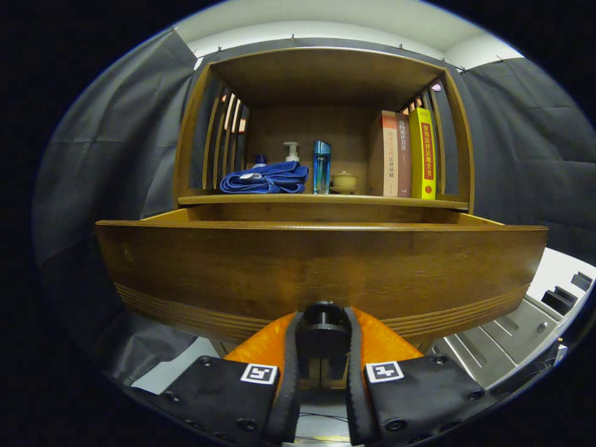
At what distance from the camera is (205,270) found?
155 millimetres

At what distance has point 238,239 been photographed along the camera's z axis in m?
0.15

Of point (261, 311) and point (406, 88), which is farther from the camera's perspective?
point (406, 88)

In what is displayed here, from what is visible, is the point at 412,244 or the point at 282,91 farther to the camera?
the point at 282,91

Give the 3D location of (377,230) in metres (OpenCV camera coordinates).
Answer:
(0.055, 0.005, 0.135)

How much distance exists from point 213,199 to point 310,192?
40.6 centimetres

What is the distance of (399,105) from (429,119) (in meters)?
0.25

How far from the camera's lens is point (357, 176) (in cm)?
70.0

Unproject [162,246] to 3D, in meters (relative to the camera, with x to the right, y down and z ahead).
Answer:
(-0.125, 0.022, 0.155)

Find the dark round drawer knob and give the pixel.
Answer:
(323, 323)

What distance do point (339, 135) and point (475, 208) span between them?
100.7 centimetres

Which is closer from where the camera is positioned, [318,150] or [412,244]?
[412,244]

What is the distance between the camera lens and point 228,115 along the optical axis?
0.53 meters

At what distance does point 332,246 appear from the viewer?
0.14 meters

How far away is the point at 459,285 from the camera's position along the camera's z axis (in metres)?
0.14

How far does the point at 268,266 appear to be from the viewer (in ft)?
0.49

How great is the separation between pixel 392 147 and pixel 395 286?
1.626 feet

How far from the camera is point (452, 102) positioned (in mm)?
277
